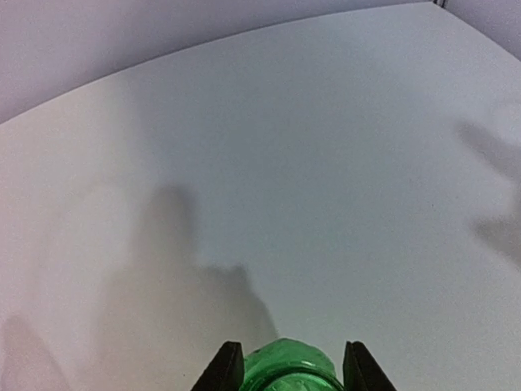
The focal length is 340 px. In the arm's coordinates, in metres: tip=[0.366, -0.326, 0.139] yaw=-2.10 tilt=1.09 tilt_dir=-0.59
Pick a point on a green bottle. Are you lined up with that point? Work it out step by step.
Green bottle: pixel (291, 388)
Where the gripper would land if lowered straight down: (269, 385)
Error right in the image ~ 0.000 m
Error up in the image ~ -0.008 m
Image right, in the arm's axes = (cos(yaw), sin(yaw)) = (cos(-2.10), sin(-2.10)) = (-0.505, -0.863)
Image up, in the arm's axes = (-sin(yaw), cos(yaw)) = (0.863, -0.505)
Move = error right * image right + error up * image up = 0.000 * (-0.505, -0.863) + (-0.008) * (0.863, -0.505) = (-0.007, 0.004) m
New position = tip + move = (0.366, -0.326) + (-0.007, 0.004) = (0.359, -0.322) m
Length of the move = sqrt((-0.007)**2 + 0.004**2) = 0.008 m
Lined up (within 0.02 m)? 0.008 < 0.02, so yes
